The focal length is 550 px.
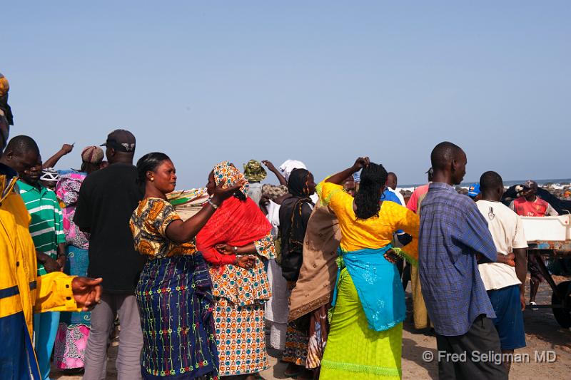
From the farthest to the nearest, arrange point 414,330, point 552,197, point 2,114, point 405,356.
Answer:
point 552,197 → point 414,330 → point 405,356 → point 2,114

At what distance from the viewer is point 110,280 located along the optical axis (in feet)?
14.3

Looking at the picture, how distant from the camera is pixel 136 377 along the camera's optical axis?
14.0ft

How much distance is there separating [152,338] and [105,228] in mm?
1052

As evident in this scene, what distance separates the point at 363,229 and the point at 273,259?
263 cm

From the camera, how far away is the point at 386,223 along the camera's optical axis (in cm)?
472

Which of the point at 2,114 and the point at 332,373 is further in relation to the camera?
the point at 332,373

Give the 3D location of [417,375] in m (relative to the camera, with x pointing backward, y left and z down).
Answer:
(-5.96, -1.44, 2.02)

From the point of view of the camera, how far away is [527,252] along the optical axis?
6758 mm

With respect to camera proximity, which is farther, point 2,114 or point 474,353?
point 474,353

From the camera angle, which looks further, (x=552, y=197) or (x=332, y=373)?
(x=552, y=197)

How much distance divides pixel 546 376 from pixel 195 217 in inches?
174

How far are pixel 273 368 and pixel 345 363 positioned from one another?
174 centimetres

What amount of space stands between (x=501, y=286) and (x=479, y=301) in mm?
1111

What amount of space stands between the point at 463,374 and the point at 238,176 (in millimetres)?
2419

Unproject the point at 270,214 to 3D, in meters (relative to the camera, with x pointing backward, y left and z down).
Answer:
(-7.64, 0.21, 0.35)

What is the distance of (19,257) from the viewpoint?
8.16ft

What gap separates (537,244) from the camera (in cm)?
645

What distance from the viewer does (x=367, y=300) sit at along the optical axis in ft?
15.4

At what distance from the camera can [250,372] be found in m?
5.00

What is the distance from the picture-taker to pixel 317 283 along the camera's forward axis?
5.52 metres

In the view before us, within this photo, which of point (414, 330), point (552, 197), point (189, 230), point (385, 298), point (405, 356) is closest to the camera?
point (189, 230)

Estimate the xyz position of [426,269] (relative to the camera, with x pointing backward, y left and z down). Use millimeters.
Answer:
(-3998, -1029, 584)
